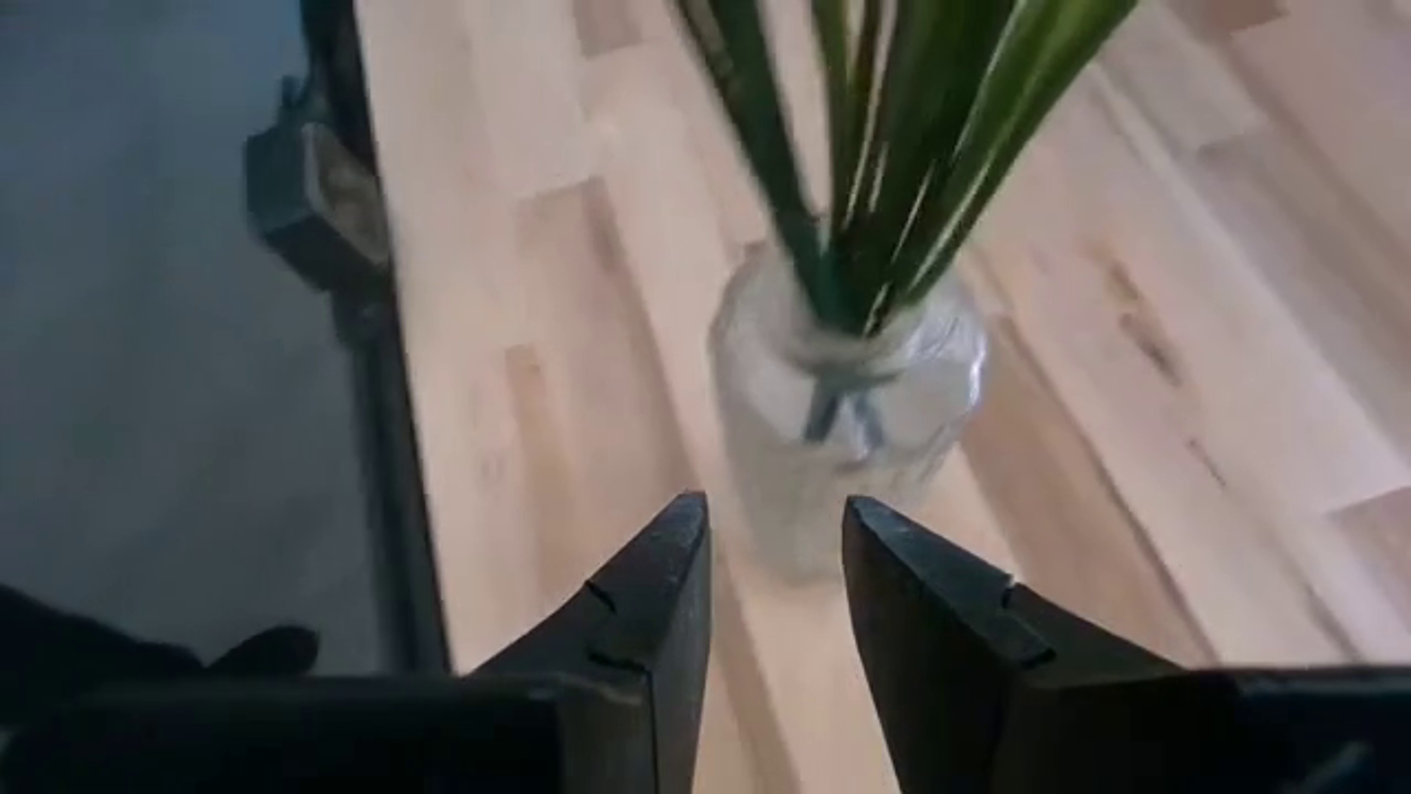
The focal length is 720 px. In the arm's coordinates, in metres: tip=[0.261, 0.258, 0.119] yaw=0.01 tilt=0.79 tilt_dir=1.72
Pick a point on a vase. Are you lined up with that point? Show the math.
Vase: pixel (849, 409)
Spot straight below the gripper: (809, 620)
Error right in the picture ~ 0.011 m
Error up in the picture ~ 0.022 m
Picture right, in the arm's axes = (cos(yaw), sin(yaw)) = (cos(0.01), sin(0.01)) = (1.000, 0.010)
Picture up, in the arm's axes = (-sin(yaw), cos(yaw)) = (-0.010, 1.000)
Move = error right * picture right + error up * picture up = 0.011 * (1.000, 0.010) + 0.022 * (-0.010, 1.000) = (0.011, 0.022) m
Goal = tip + move = (0.261, 0.258) + (0.011, 0.022) = (0.272, 0.280) m
Distance to move = sqrt(0.011**2 + 0.022**2) = 0.025 m
Lined up (within 0.02 m)? 0.025 >= 0.02, so no
